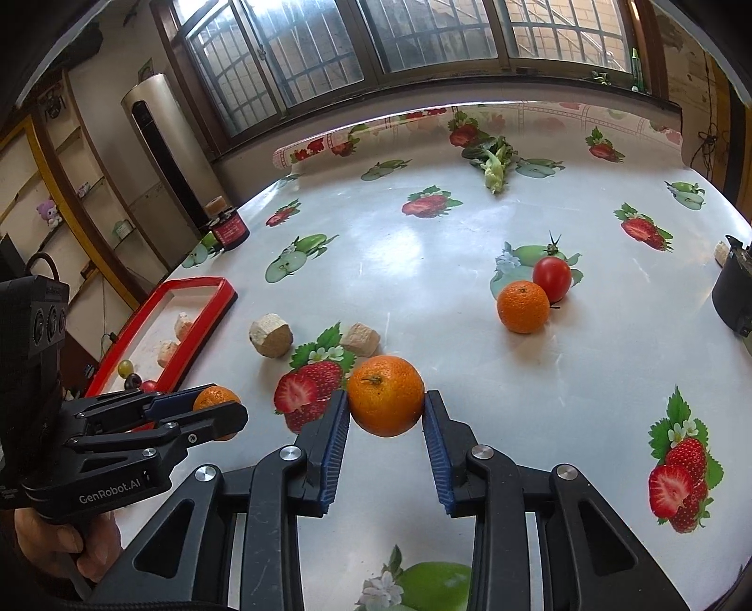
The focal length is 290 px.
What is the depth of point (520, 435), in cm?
14.2
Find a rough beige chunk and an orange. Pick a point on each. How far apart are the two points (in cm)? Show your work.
Rough beige chunk: at (270, 333), depth ~ 21.1 cm
Orange: at (385, 387), depth ~ 10.7 cm
Difference in the image plane ~ 8.9 cm
Depth difference = 21.1 - 10.7 = 10.4 cm
Straight-line distance = sqrt(difference in the image plane**2 + depth difference**2) = sqrt(8.9**2 + 10.4**2) = 13.7 cm
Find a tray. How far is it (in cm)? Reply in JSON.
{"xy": [160, 317], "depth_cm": 36.6}
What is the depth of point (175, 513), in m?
0.046
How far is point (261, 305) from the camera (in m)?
0.294
